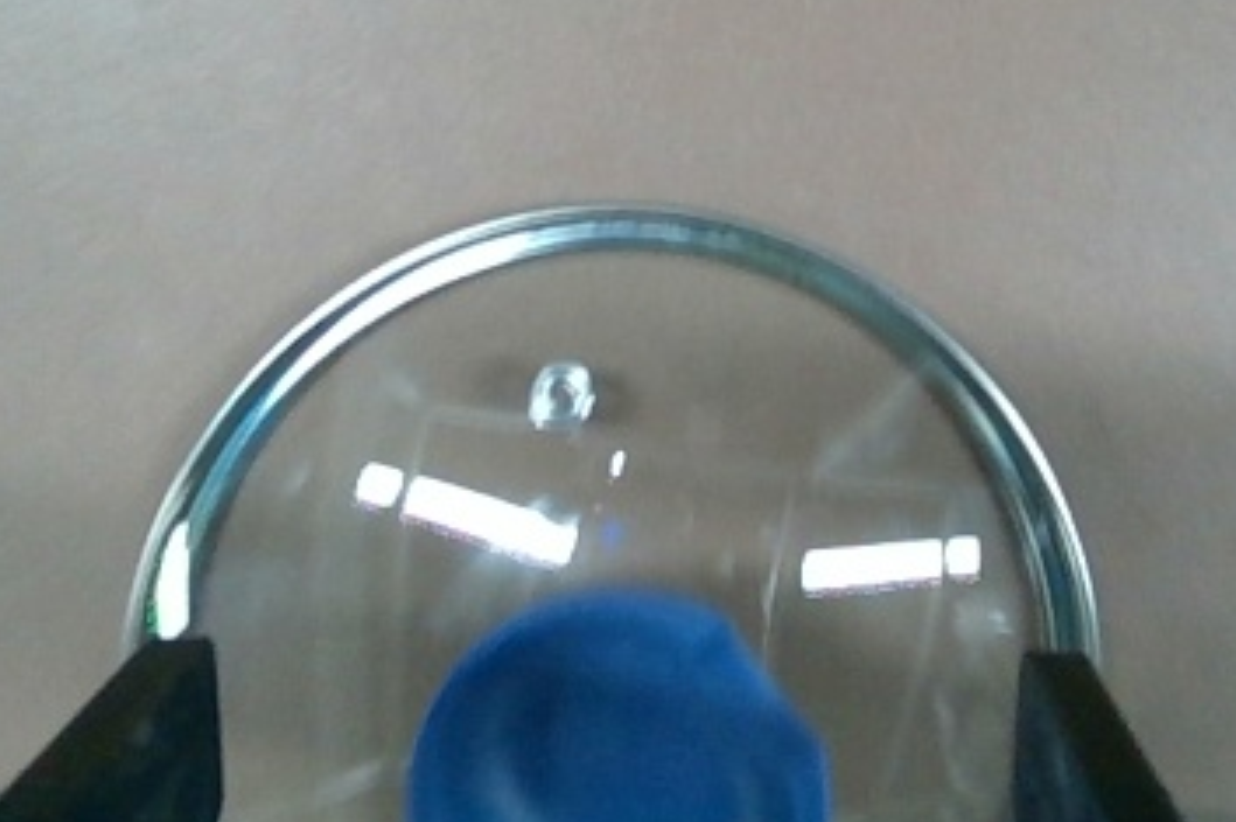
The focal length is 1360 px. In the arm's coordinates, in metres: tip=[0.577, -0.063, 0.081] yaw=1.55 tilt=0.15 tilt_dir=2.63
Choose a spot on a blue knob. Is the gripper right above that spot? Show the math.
Blue knob: pixel (614, 792)
Where the gripper would land: (618, 662)
Error right in the image ≈ -0.001 m
Error up in the image ≈ -0.017 m
Image right, in the arm's axes = (cos(yaw), sin(yaw)) = (cos(1.55), sin(1.55)) = (0.021, 1.000)
Image up, in the arm's axes = (-sin(yaw), cos(yaw)) = (-1.000, 0.021)
Move = error right × image right + error up × image up = -0.001 × (0.021, 1.000) + (-0.017) × (-1.000, 0.021) = (0.017, -0.001) m
Goal = tip + move = (0.577, -0.063) + (0.017, -0.001) = (0.594, -0.064) m
Distance to move = √(0.017² + (-0.001)²) = 0.017 m
Lined up (within 0.02 m)? 0.017 < 0.02, so yes
